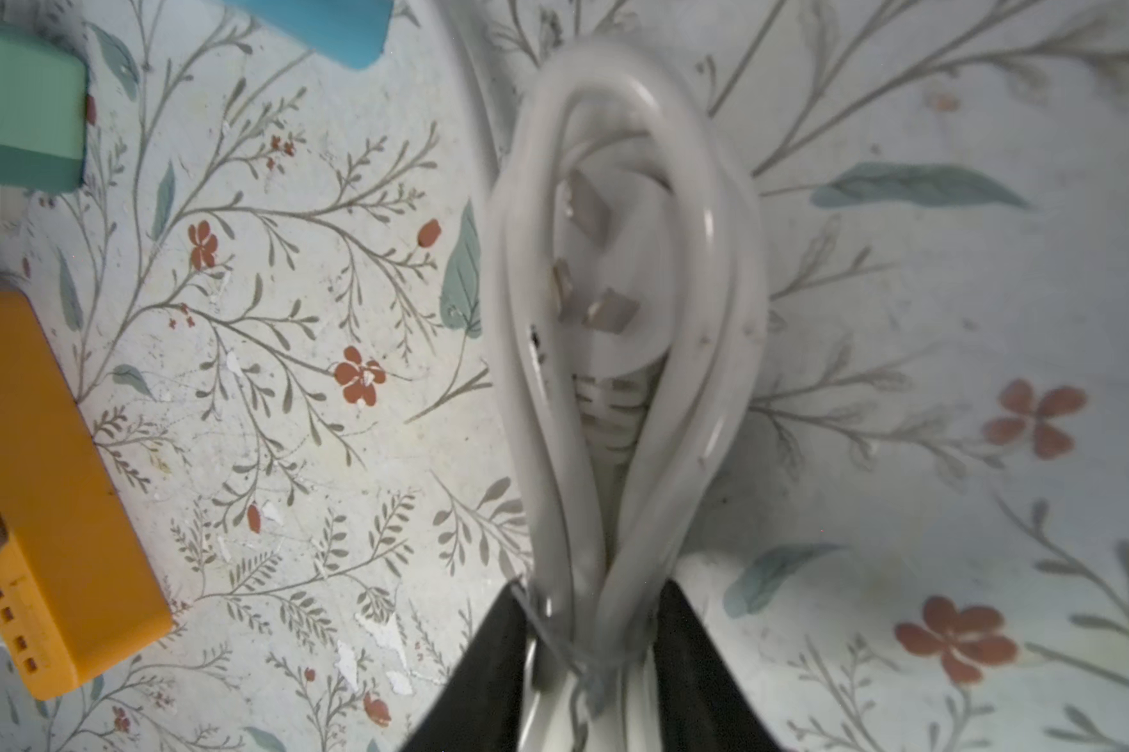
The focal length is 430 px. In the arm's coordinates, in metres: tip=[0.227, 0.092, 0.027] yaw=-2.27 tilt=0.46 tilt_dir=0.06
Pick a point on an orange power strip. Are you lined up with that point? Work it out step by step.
Orange power strip: at (83, 606)
Spot straight below the gripper: (597, 607)
Offset right in the image ≈ -0.218 m
Offset up in the image ≈ -0.054 m
Image right, in the arm's axes = (cos(yaw), sin(yaw)) = (cos(-2.27), sin(-2.27)) = (-0.644, -0.765)
Image up, in the arm's axes = (-sin(yaw), cos(yaw)) = (0.765, -0.644)
Move = offset right × image right + offset up × image up = -0.218 × (-0.644, -0.765) + (-0.054) × (0.765, -0.644) = (0.099, 0.202) m
Goal = tip + move = (0.227, 0.092) + (0.099, 0.202) = (0.326, 0.294) m
Distance to move = √(0.099² + 0.202²) = 0.225 m
Lined up (within 0.02 m)? 0.225 ≥ 0.02, so no
